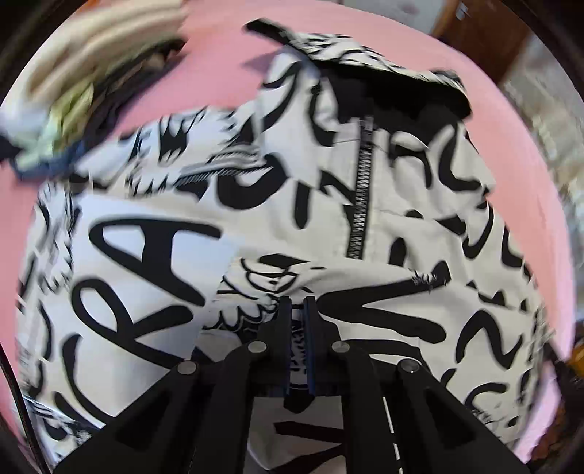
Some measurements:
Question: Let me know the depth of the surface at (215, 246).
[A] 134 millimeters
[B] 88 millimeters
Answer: [A]

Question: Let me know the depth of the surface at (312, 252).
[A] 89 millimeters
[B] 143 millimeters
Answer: [B]

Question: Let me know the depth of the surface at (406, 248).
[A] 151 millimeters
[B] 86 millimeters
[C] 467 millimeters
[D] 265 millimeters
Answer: [A]

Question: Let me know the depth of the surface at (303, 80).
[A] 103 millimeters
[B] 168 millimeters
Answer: [B]

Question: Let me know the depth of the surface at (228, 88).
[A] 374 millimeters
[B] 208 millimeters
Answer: [B]

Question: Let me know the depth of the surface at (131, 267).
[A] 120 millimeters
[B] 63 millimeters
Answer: [A]

